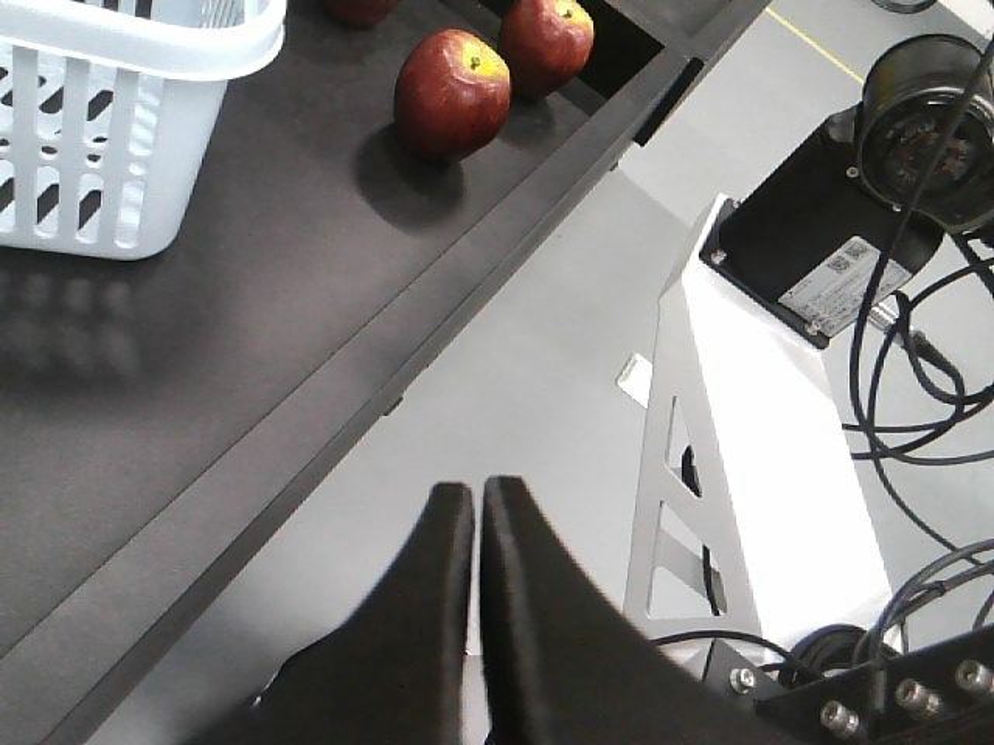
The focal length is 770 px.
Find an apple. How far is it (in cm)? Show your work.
Location: (454, 81)
Opposite edges: (395, 94), (510, 94)
Size in pixels = 510 − 395 = 115 px
True size ≈ 7.9 cm
Depth = focal length × true size ÷ size in pixels = 770 × 7.9 ÷ 115 = 52.9 cm
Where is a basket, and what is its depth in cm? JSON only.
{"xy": [112, 84], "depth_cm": 28.1}
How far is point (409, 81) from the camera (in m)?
0.509
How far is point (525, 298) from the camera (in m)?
1.648
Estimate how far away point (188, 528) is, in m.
0.255
